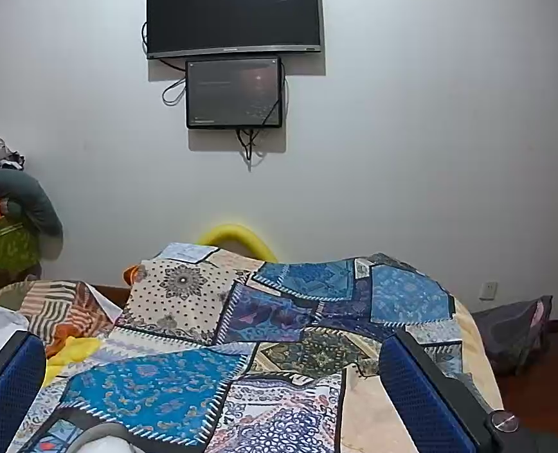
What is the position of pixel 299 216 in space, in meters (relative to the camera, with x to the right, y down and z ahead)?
(0.090, -0.044, 1.714)

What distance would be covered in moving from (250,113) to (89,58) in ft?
2.752

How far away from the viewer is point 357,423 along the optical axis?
1.445ft

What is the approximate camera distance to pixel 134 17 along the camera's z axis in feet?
5.063

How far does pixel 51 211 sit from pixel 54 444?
61.72 inches

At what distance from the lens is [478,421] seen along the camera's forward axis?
0.075m

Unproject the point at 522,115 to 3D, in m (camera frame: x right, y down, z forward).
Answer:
(1.146, -0.495, 1.534)

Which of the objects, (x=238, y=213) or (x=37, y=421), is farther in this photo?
(x=238, y=213)

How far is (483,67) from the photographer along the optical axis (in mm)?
1504

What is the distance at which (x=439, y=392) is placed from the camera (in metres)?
0.087

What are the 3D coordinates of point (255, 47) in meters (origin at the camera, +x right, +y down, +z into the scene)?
(-0.074, -0.717, 1.487)

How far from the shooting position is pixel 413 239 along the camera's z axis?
1706 mm

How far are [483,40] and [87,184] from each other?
1977 mm

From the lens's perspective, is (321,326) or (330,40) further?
(330,40)

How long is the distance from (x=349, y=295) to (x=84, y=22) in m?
1.686

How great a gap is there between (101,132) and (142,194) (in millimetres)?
356

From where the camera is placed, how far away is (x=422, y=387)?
93mm

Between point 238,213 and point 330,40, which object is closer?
point 330,40

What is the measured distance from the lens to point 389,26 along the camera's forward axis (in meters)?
1.497

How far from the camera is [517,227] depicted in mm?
1655

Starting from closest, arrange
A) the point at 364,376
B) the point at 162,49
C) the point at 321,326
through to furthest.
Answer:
1. the point at 364,376
2. the point at 321,326
3. the point at 162,49

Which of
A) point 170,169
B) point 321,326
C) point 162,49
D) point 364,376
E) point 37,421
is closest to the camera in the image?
point 37,421

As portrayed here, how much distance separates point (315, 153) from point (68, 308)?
112.8 cm
